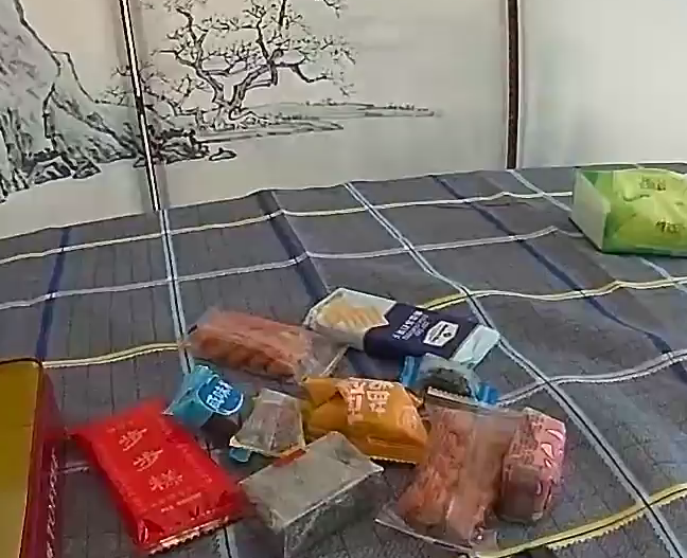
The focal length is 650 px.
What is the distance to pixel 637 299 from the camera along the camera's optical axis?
0.494 metres

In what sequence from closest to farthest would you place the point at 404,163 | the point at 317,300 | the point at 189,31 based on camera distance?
the point at 317,300
the point at 189,31
the point at 404,163

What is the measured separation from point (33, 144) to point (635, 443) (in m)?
0.723

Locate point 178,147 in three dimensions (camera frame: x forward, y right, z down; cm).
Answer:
(80.2, -20.4, -17.1)

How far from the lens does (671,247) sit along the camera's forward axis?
56.3 cm

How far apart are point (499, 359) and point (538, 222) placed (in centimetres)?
24.8

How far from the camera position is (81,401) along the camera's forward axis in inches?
15.09

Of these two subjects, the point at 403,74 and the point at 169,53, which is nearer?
the point at 169,53

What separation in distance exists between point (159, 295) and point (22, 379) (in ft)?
0.601

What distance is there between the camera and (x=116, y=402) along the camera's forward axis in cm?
38.3

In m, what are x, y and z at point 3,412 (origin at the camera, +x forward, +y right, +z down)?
(0.343, -0.200, 0.077)

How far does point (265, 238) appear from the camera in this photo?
610mm

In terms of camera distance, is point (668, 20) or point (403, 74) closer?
point (403, 74)

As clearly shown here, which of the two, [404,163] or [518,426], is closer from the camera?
[518,426]

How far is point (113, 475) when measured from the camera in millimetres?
307

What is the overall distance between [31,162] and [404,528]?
2.196ft

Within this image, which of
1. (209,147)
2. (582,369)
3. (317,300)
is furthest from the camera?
(209,147)

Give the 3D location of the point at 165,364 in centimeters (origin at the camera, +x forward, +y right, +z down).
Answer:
(42.2, -11.8, 5.7)

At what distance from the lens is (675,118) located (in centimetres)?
98.4

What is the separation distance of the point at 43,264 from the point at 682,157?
1007mm

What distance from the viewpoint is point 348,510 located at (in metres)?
0.290

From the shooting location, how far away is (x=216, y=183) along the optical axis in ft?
2.730

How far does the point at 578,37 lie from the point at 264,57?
1.510ft
